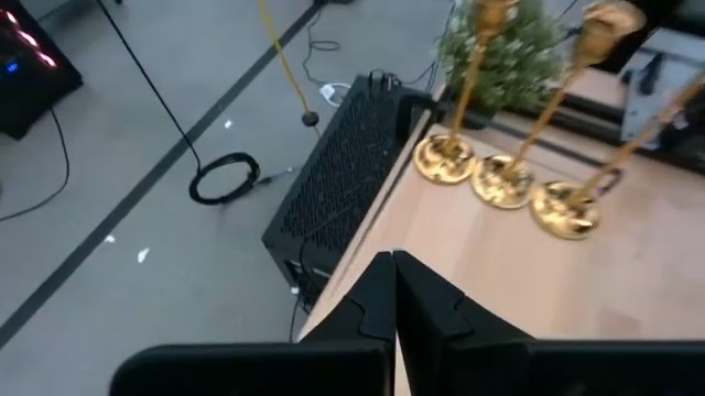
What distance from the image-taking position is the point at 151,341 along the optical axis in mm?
1226

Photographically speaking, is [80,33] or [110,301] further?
[80,33]

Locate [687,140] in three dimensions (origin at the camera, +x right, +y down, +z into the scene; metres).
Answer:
(0.514, -0.095, 0.546)

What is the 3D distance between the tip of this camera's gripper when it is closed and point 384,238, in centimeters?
24.8

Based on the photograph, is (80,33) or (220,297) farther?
(80,33)

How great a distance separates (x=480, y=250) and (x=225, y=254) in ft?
4.007

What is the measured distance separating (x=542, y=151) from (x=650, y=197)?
6.72 inches

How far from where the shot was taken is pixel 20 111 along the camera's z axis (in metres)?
1.698

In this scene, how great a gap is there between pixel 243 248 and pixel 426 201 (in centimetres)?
115.4

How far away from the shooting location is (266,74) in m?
1.919

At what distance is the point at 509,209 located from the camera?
37.2 centimetres

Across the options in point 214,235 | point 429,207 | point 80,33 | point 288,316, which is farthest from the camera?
point 80,33

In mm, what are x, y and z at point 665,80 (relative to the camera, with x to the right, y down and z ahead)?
(567, -221, 644)

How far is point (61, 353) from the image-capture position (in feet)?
3.986

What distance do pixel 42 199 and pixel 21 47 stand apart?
736mm

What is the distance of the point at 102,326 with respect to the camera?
1.258m

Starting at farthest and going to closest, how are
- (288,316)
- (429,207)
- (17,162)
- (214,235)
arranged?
(17,162) → (214,235) → (288,316) → (429,207)

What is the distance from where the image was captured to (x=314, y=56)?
1988mm

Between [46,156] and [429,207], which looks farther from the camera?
[46,156]

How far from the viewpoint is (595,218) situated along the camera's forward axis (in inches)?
14.25

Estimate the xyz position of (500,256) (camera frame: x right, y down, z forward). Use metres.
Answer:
(0.141, 0.054, 0.346)

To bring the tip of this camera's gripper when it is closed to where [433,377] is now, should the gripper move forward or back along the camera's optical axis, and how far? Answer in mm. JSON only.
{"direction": "back", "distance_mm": 44}

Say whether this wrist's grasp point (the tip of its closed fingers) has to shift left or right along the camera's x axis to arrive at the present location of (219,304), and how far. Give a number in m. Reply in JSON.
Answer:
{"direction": "left", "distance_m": 0.502}

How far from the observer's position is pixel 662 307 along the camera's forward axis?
1.518ft

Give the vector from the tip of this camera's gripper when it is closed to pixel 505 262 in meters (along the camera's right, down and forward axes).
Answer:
(0.134, 0.040, 0.234)

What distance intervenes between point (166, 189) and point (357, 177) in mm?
1065

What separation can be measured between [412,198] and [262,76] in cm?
176.6
